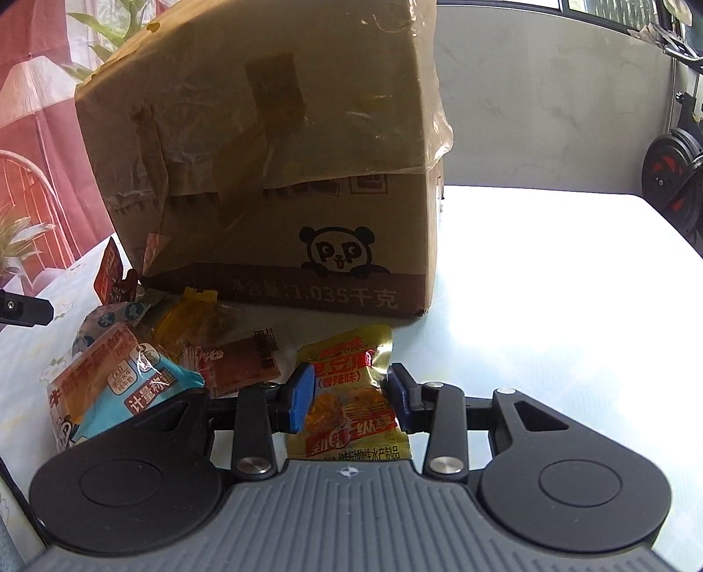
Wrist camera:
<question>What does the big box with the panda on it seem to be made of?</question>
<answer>Cardboard</answer>
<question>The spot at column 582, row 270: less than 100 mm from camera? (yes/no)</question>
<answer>No</answer>
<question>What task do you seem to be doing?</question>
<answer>Picking up snack packets</answer>
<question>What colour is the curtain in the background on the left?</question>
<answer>Pinkish red</answer>
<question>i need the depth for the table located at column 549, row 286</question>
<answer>206 mm</answer>
